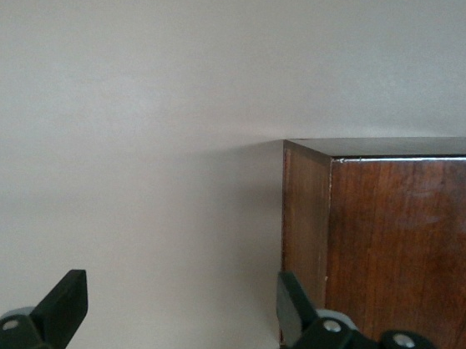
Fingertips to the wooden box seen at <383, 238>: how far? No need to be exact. About 22 centimetres from the wooden box.
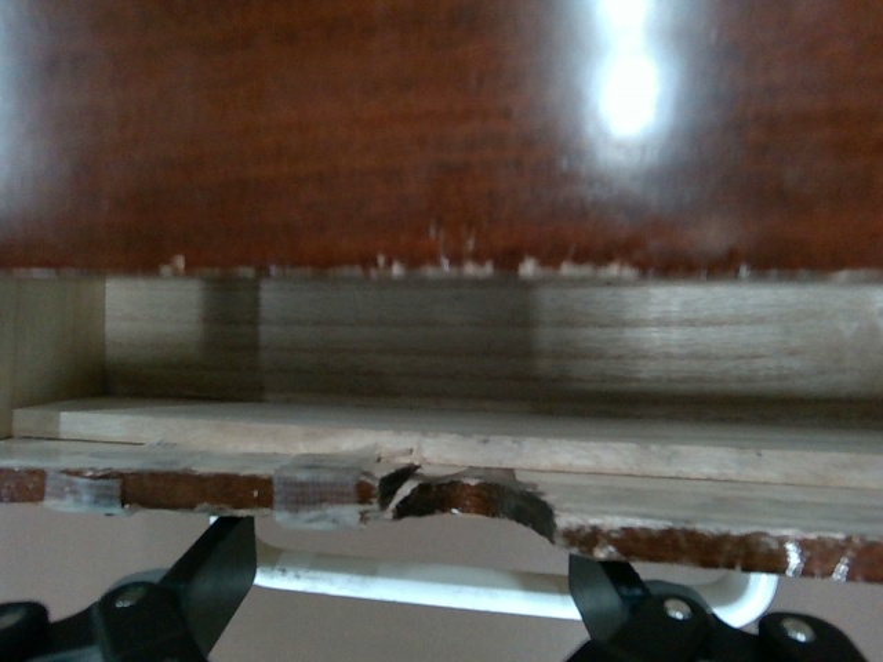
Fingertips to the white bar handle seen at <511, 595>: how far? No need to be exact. About 4 centimetres from the white bar handle seen at <511, 595>.
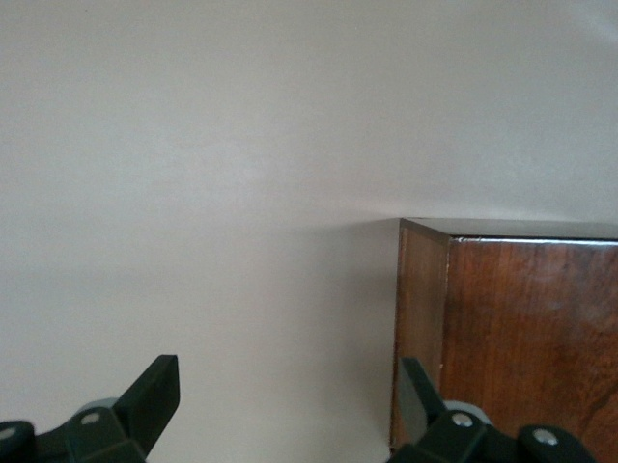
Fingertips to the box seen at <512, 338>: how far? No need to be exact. About 24 centimetres from the box seen at <512, 338>.
